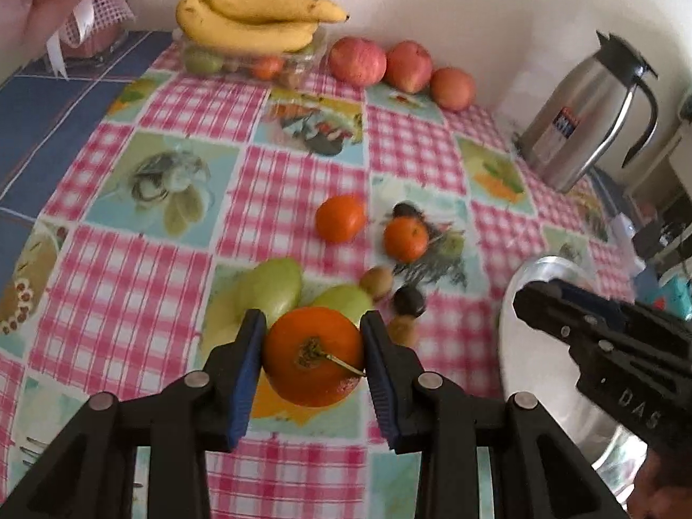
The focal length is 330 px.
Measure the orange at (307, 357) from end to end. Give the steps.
Real span ~ 3.4 cm
Edge pixels: (262, 357), (363, 357)
Span in pixels = 363 - 262 = 101 px
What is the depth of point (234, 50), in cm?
32.5
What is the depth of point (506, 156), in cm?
41.8
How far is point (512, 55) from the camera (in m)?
0.410
